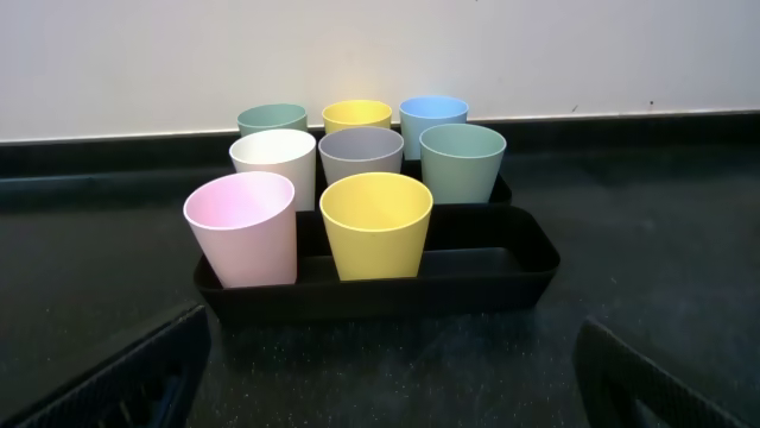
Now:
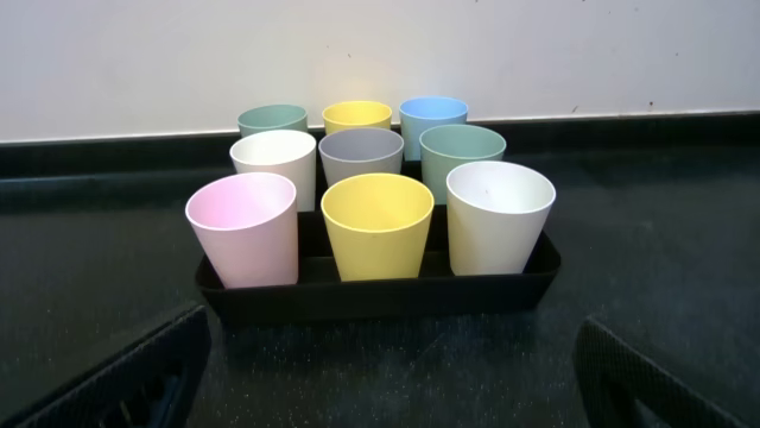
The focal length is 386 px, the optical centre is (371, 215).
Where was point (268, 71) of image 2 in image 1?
[268, 71]
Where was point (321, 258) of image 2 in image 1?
[319, 257]
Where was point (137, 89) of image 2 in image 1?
[136, 89]
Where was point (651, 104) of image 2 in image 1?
[651, 103]
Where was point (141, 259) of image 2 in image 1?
[140, 259]
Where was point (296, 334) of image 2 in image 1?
[295, 334]
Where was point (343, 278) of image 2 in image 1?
[342, 278]
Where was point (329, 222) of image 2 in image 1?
[328, 222]
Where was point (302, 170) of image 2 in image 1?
[301, 169]
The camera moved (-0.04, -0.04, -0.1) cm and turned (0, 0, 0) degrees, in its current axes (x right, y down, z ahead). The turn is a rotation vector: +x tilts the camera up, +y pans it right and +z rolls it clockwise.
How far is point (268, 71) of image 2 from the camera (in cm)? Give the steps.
In image 1: (268, 71)
Lens distortion: small
Corrected for the turn = (268, 71) rotated by (0, 0, 0) degrees = (268, 71)
Disparity in x = 268 - 268 = 0 px, too small to triangulate
Depth ≈ 43.9 cm
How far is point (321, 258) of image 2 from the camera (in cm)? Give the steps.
In image 1: (319, 257)
Lens distortion: small
Corrected for the turn = (319, 257) rotated by (0, 0, 0) degrees = (319, 257)
Disparity in x = 319 - 321 = -2 px, too small to triangulate
Depth ≈ 35.0 cm
